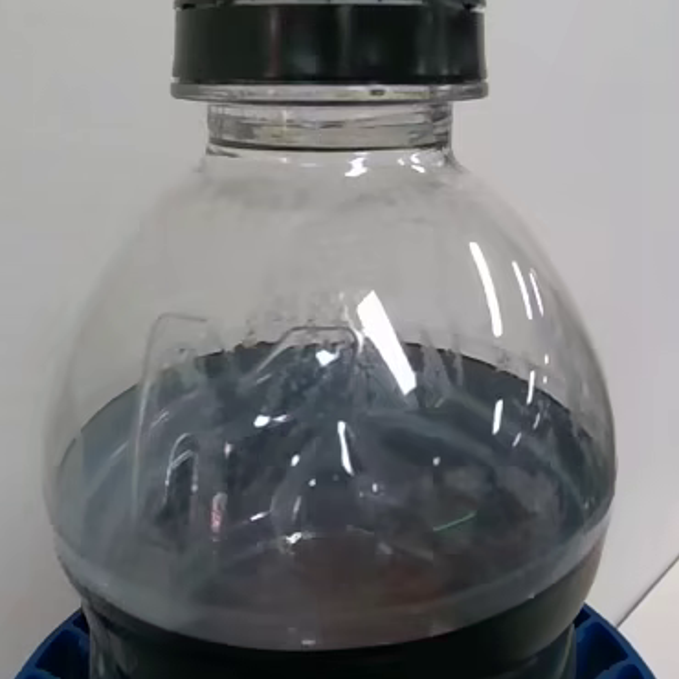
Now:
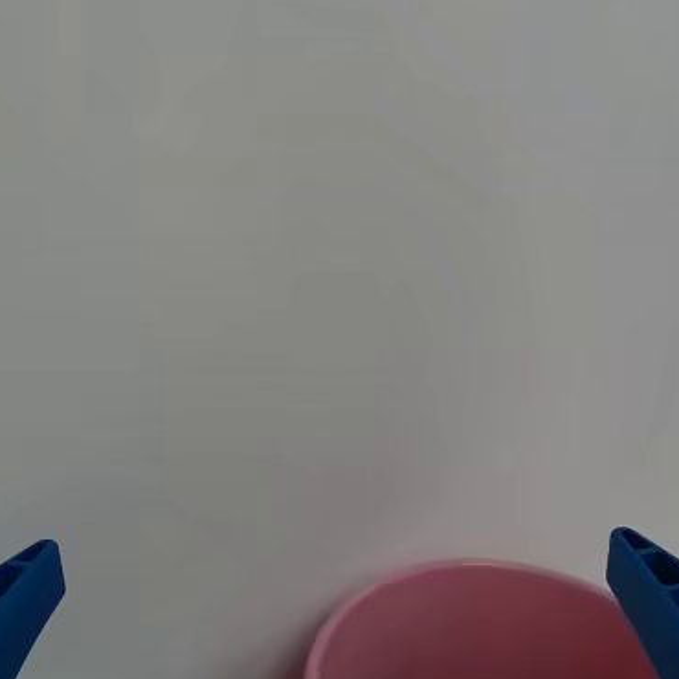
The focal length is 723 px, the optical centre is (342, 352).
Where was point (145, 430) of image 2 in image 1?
out of view
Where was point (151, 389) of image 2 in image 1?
out of view
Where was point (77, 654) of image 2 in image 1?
out of view
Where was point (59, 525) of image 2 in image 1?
out of view
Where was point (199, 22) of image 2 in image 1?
out of view
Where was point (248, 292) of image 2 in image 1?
out of view
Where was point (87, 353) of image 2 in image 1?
out of view
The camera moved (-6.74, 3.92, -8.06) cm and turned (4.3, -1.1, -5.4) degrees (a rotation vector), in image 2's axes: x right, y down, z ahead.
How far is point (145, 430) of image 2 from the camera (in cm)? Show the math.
In image 1: out of view, so can't triangulate
Estimated depth ≈ 21.9 cm
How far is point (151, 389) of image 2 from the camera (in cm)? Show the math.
In image 1: out of view, so can't triangulate
Estimated depth ≈ 21.6 cm
